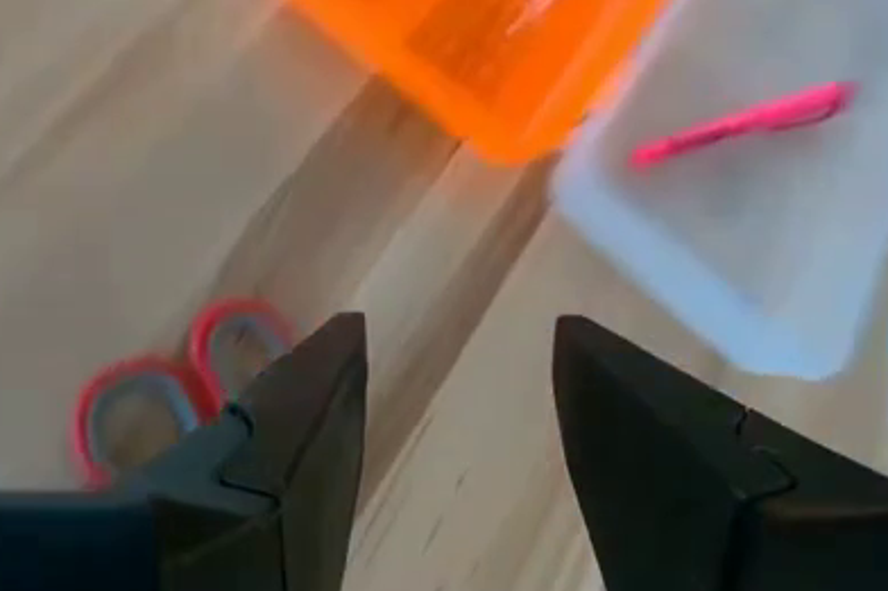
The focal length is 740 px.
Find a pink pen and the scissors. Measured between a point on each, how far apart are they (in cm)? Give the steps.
Pink pen: at (812, 105), depth ≈ 34.3 cm
Scissors: at (191, 386), depth ≈ 23.6 cm
Difference in the image plane ≈ 28.1 cm
Depth difference = 34.3 − 23.6 = 10.7 cm
Straight-line distance = √(difference in the image plane² + depth difference²) = √(28.1² + 10.7²) = 30.1 cm
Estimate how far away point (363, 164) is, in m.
0.278
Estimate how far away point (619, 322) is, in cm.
29.4
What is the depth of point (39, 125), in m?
0.244
